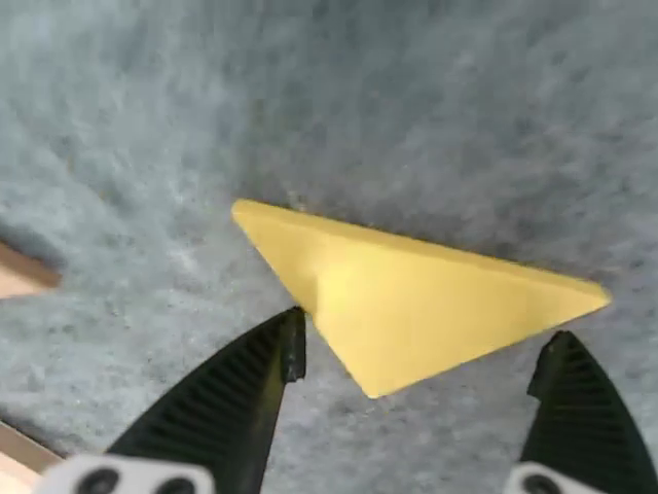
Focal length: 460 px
camera-nearest of the point at (220, 85) and the point at (126, 290): The point at (220, 85).
the yellow triangle located at (411, 303) distance from lens: 12.6 cm.
the yellow triangle located at (411, 303) to the point at (508, 66) dist: 6.3 cm.
depth of the point at (105, 408): 16.0 cm.
